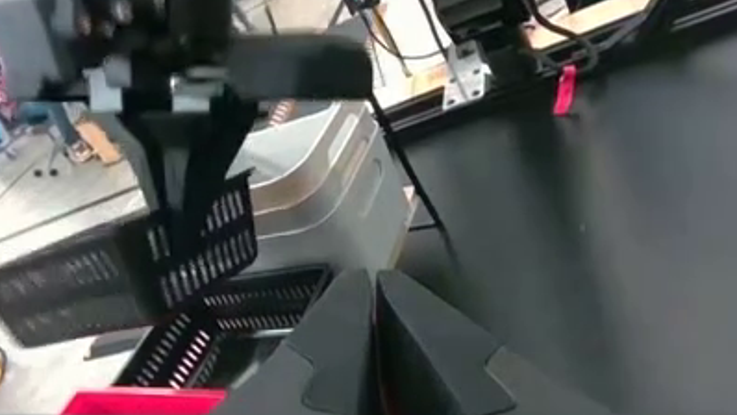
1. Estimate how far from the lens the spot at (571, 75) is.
628 mm
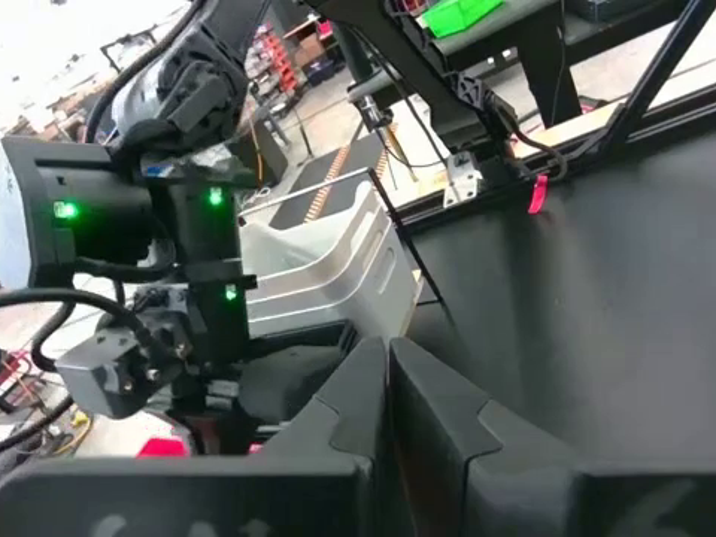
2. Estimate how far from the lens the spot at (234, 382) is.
276 mm
